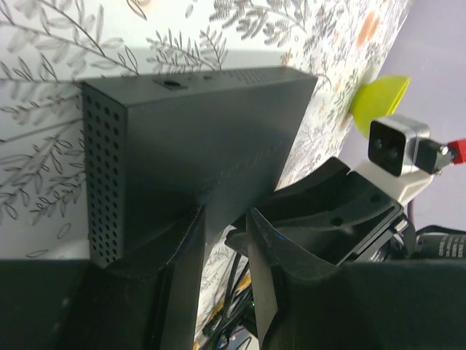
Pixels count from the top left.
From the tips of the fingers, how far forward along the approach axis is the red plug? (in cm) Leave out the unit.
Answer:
8
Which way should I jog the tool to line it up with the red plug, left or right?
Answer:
right
